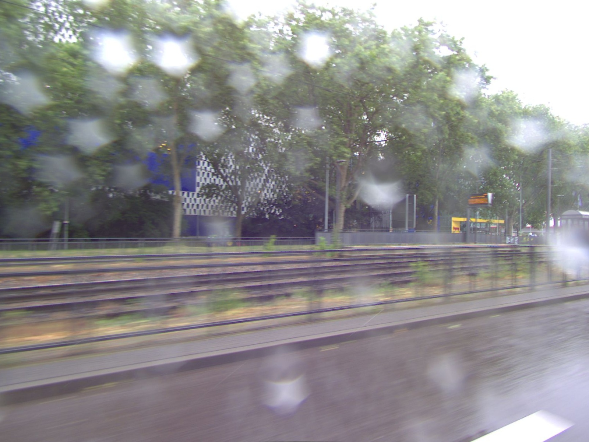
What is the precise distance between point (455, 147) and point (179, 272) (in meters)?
29.7

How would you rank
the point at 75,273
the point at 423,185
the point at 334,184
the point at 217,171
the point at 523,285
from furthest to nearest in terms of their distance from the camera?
the point at 217,171, the point at 423,185, the point at 334,184, the point at 75,273, the point at 523,285

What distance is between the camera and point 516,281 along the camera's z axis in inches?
302

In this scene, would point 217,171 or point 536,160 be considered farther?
point 536,160

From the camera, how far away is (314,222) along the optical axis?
49.2 m

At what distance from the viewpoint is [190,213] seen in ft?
173

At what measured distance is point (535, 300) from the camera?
6967mm

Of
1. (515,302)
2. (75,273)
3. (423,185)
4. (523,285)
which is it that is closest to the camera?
(515,302)

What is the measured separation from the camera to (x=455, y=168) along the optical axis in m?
48.9

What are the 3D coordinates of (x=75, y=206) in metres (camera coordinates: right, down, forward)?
(-18.84, -1.20, 31.64)

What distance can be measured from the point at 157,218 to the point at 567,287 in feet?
106

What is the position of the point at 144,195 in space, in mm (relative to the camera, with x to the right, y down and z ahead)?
(-14152, -2308, 34647)

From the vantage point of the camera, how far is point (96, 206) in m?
31.5

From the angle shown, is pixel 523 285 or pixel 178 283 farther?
pixel 178 283

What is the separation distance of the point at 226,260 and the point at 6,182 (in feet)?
72.7

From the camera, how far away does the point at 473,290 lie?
712cm

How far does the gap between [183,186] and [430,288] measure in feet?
160

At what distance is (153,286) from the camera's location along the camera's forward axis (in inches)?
384

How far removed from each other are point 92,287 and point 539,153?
52.8m

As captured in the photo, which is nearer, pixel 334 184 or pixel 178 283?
pixel 178 283

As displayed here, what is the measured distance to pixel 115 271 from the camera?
11967 millimetres

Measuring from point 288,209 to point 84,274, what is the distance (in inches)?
1366

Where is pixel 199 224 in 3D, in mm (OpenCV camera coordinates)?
(-13888, 520, 53518)
